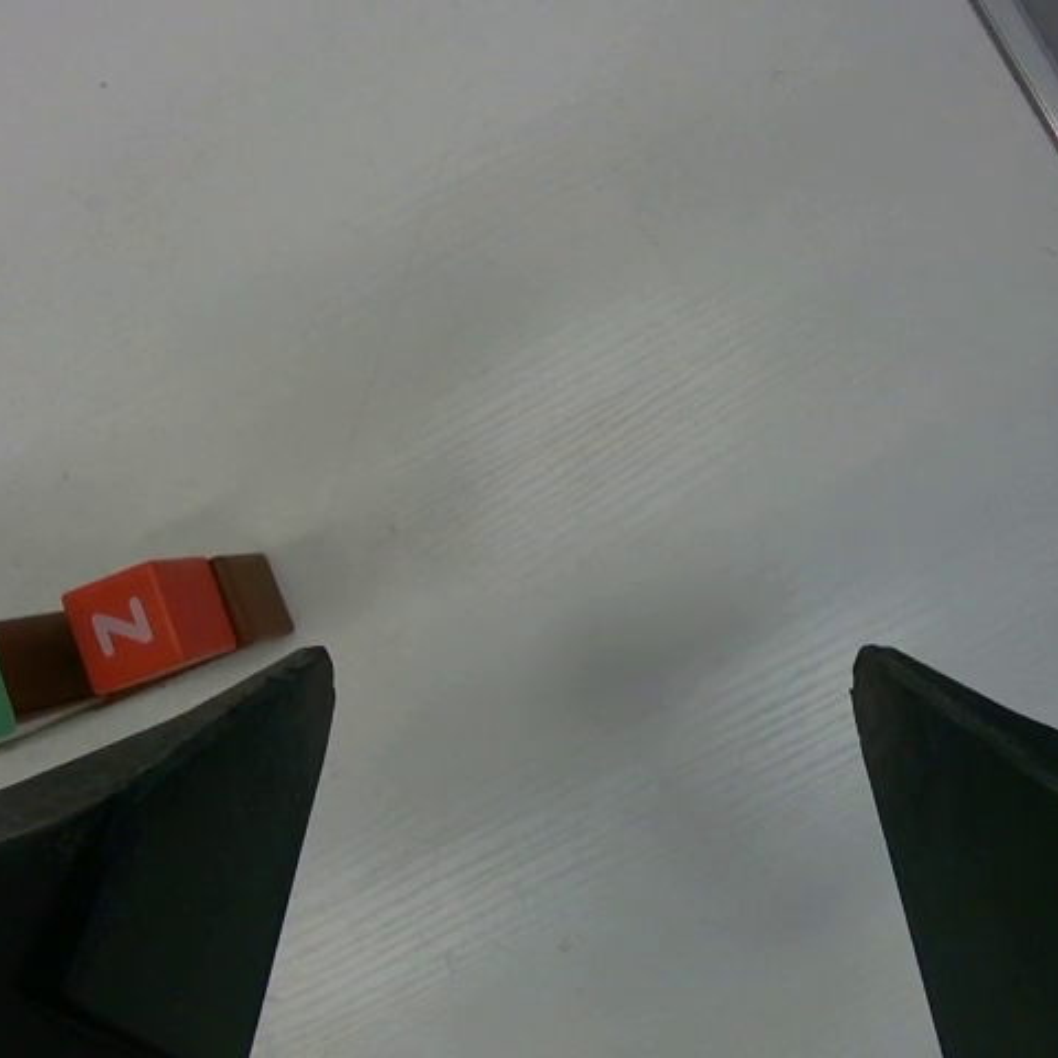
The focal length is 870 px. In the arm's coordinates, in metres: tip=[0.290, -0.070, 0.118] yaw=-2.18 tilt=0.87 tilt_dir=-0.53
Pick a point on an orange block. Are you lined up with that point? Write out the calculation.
Orange block: pixel (144, 622)
Going straight down, the gripper lands at: (638, 597)
Offset right in the picture ≈ -0.131 m
Offset up in the picture ≈ -0.005 m
Picture right, in the arm's axes = (cos(yaw), sin(yaw)) = (cos(-2.18), sin(-2.18)) = (-0.572, -0.820)
Picture up, in the arm's axes = (-sin(yaw), cos(yaw)) = (0.820, -0.572)
Move = offset right * picture right + offset up * picture up = -0.131 * (-0.572, -0.820) + (-0.005) * (0.820, -0.572) = (0.071, 0.110) m
Target = tip + move = (0.290, -0.070) + (0.071, 0.110) = (0.361, 0.040) m
Distance to move = sqrt(0.071^2 + 0.110^2) = 0.131 m
Lined up (within 0.02 m)? 0.131 >= 0.02, so no
